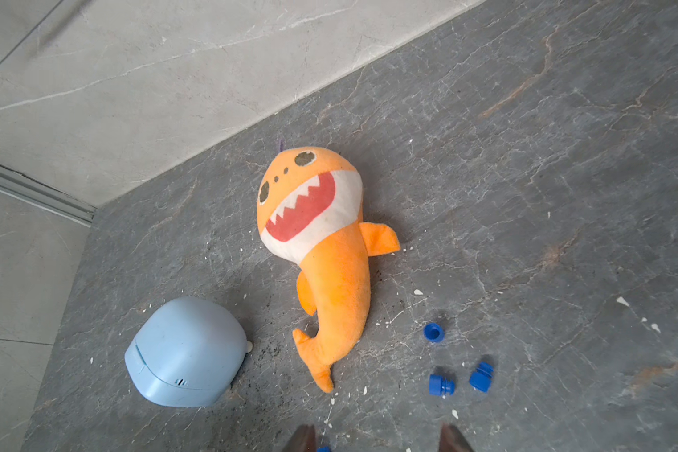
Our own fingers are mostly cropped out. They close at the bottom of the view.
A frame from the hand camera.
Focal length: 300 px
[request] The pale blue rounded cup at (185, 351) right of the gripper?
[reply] no
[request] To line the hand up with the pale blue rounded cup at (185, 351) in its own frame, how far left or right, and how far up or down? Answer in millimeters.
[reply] 187 left, 106 down
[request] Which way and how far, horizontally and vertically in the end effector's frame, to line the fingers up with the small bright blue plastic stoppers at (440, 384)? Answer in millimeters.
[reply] 49 right, 104 down
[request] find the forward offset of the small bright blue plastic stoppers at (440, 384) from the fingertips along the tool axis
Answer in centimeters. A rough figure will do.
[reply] 12
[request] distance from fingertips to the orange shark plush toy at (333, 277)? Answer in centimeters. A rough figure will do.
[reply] 18
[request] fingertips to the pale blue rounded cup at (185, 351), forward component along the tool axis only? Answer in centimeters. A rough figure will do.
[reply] 16
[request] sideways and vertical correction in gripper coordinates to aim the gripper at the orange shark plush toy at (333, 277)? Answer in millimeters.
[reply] 44 left, 41 down
